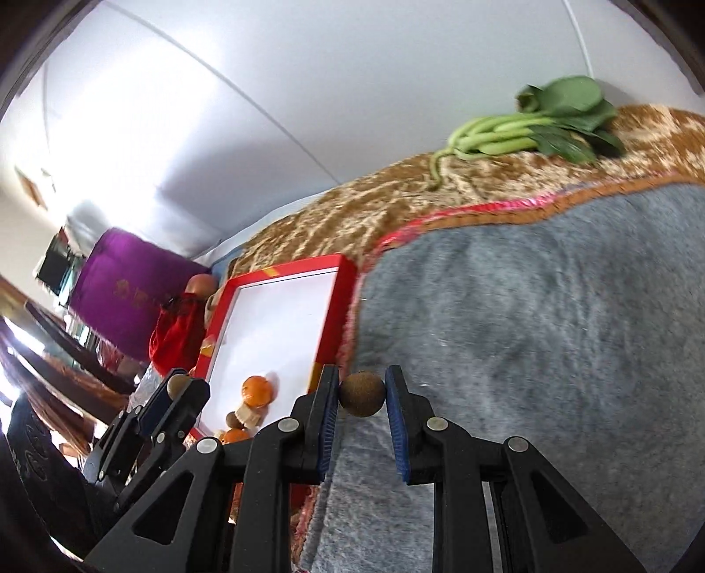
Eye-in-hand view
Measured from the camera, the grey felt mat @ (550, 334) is 14.9 centimetres away.
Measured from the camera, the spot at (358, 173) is 36.8 centimetres away.
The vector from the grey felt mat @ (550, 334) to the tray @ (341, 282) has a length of 19.2 centimetres.
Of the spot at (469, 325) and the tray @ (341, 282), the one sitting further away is the tray @ (341, 282).
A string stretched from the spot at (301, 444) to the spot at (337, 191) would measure 37.1 centimetres.
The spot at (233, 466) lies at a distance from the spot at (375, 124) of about 35.1 centimetres.
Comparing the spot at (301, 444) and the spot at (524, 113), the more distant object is the spot at (524, 113).
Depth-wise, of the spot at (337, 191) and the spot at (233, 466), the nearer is the spot at (233, 466).
